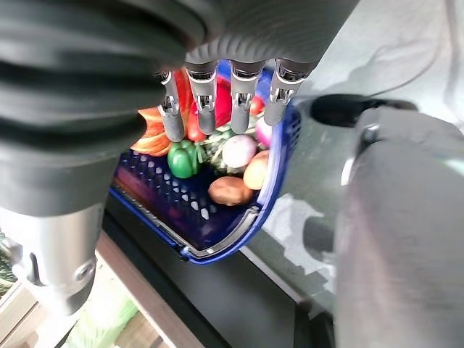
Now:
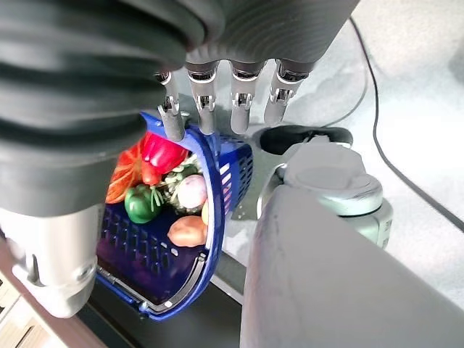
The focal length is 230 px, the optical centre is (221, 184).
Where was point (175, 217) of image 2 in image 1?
[215, 177]
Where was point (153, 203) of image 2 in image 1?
[195, 159]
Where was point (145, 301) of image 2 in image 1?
[187, 245]
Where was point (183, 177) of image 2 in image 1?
[230, 136]
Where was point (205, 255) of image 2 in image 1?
[255, 208]
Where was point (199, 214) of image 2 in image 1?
[239, 176]
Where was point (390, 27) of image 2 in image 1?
out of view
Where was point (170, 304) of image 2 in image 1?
[212, 251]
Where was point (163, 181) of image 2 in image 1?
[207, 139]
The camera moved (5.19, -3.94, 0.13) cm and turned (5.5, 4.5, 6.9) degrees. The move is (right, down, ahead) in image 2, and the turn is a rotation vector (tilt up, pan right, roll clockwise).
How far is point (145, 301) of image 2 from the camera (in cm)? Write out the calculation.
Match in image 1: (187, 245)
Lens distortion: small
With the camera's turn undone = (187, 245) rotated by (-5.5, -4.5, -6.9) degrees = (176, 275)
Shift in x = 176 − 145 = 31 px
Pixels from centre = 176 − 221 = -45 px
Depth = (focal length × move right − pixels from centre × move ahead) ÷ shift = (230 × 5.19 − (-45) × 0.13) ÷ 31 = (1193.7 − (-5.85)) ÷ 31 = 1199.55 ÷ 31 = 38.7 cm
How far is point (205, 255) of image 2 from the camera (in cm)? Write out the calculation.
Match in image 1: (255, 208)
Lens distortion: small
With the camera's turn undone = (255, 208) rotated by (-5.5, -4.5, -6.9) degrees = (241, 227)
Shift in x = 241 − 205 = 36 px
Pixels from centre = 241 − 221 = 20 px
Depth = (focal length × move right − pixels from centre × move ahead) ÷ shift = (230 × 5.19 − 20 × 0.13) ÷ 36 = (1193.7 − 2.6) ÷ 36 = 1191.1 ÷ 36 = 33.1 cm
